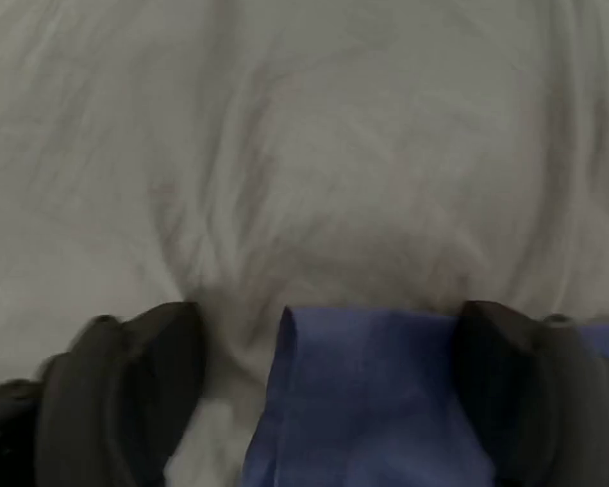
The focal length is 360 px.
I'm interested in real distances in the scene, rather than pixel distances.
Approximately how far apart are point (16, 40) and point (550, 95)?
0.24 metres

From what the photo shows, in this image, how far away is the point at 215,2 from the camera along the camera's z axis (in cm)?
12.0

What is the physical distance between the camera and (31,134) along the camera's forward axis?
0.380 ft

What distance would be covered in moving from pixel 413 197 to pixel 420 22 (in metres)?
0.07

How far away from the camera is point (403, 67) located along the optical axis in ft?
0.37

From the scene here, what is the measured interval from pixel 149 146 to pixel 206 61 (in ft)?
0.12

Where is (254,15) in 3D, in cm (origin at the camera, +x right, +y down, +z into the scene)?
(-2.1, -8.5, 11.8)

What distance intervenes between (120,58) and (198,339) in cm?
10.7

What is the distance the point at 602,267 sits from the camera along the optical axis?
10.1 cm

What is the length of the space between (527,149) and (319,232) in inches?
3.06

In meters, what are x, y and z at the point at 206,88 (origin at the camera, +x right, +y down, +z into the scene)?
(-0.035, -0.052, 0.115)

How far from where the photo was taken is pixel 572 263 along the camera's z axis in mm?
102

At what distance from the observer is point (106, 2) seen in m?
0.12

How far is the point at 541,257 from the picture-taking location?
10.3cm

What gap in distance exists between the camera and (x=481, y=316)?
0.322ft

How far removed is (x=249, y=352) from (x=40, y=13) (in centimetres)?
18.3

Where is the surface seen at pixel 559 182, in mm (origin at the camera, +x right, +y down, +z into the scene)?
(89, -17, 106)

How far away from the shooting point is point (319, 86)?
0.11m
